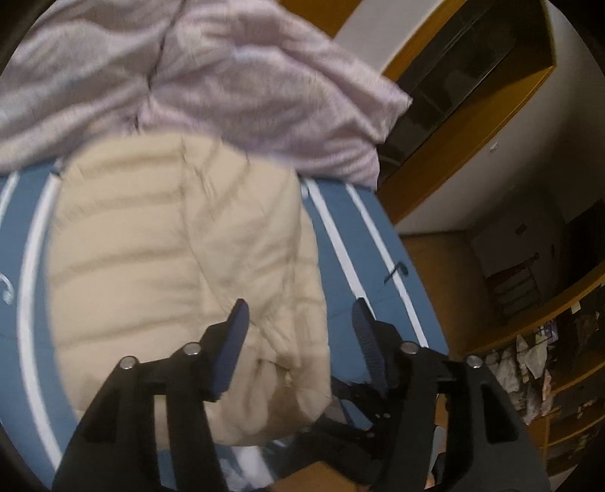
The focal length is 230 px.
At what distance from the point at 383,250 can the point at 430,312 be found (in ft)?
0.643

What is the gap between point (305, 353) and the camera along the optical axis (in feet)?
0.794

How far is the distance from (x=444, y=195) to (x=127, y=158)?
184.3cm

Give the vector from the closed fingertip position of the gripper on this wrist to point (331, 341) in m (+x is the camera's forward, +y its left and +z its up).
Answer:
(0.187, -0.043, -0.102)

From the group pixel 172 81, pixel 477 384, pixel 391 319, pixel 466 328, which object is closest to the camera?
pixel 477 384

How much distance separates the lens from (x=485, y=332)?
2.417 metres

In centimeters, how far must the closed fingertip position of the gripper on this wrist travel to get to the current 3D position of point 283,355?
13.7

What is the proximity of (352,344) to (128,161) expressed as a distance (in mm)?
397

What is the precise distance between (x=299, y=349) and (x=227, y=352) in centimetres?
18.0

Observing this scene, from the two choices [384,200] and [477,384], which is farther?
[384,200]

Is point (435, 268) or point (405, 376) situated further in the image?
point (435, 268)

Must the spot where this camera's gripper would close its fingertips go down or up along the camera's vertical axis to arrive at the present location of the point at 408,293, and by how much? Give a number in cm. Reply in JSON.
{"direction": "down", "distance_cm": 6.9}

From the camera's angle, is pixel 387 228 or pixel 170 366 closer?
pixel 170 366

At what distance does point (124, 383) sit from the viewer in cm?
5.1

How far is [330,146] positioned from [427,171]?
4.117ft

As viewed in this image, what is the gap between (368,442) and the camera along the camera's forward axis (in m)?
0.130

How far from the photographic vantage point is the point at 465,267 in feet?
9.697

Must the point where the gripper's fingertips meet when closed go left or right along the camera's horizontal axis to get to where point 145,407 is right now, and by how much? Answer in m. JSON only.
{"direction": "left", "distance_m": 0.053}

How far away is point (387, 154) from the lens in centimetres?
141.4

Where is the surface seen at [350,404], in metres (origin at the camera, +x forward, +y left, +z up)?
(0.186, -0.048, -0.154)

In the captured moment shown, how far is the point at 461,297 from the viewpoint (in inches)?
94.34

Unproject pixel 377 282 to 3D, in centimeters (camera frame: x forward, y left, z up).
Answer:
(43.6, -14.9, -7.0)

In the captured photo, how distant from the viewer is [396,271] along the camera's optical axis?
487 mm

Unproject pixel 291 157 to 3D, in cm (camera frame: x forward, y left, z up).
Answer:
(43.7, 1.9, 17.8)

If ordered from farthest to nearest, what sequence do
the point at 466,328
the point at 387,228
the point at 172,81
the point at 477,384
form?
the point at 466,328, the point at 387,228, the point at 172,81, the point at 477,384

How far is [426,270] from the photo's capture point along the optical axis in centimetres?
213.3

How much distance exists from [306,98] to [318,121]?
0.051 meters
